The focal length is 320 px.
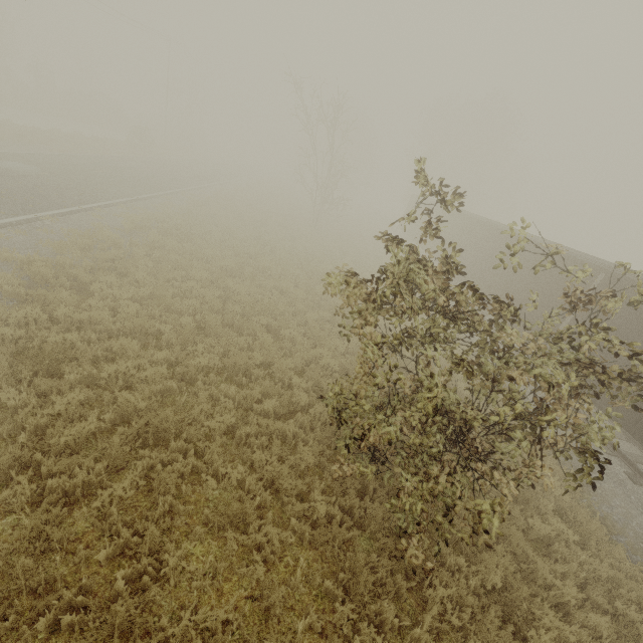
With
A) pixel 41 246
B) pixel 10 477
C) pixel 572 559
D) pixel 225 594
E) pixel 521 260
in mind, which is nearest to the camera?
pixel 225 594

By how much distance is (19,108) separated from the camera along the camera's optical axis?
33.6 m

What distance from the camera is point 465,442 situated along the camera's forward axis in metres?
5.04

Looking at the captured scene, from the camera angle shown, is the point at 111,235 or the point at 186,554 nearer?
the point at 186,554

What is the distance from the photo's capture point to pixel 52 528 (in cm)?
426

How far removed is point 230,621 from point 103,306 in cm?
789

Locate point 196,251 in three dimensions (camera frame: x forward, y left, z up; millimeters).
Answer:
(13633, 5304, 2961)

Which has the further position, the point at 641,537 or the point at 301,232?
the point at 301,232

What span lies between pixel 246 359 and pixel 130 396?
113 inches

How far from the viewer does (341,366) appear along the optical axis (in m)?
9.80

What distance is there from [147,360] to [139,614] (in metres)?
4.67

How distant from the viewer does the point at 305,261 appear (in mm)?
17547

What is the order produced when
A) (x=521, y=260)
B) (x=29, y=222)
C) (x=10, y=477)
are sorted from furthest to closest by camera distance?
(x=521, y=260) > (x=29, y=222) > (x=10, y=477)

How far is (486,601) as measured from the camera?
520 centimetres

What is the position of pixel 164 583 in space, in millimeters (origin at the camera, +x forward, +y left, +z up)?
(4344, 2124, -3536)

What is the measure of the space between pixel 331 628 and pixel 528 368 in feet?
14.1

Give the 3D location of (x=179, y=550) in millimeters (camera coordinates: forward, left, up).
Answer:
(4309, 1905, -3063)

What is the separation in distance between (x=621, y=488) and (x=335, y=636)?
916cm

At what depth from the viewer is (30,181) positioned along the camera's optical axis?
14.6 m

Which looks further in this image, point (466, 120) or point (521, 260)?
point (466, 120)

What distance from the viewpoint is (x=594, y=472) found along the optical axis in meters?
9.05
